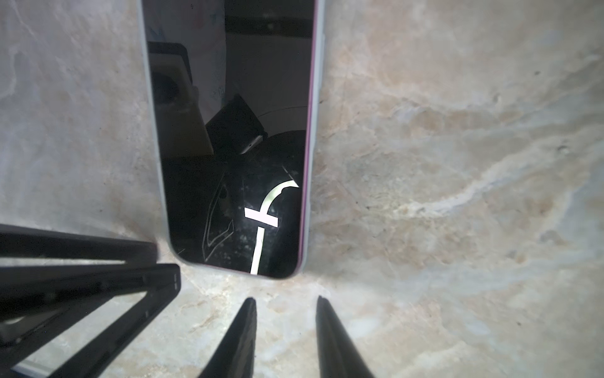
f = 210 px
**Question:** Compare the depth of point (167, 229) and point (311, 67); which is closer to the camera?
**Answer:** Looks like point (311, 67).

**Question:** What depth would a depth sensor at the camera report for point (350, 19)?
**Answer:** Maybe 83 mm.

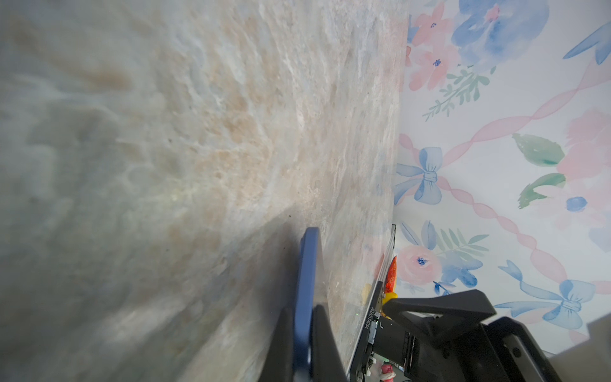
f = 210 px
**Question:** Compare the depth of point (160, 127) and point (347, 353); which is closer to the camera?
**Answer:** Looks like point (160, 127).

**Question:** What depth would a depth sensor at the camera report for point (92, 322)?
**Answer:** Maybe 55 mm.

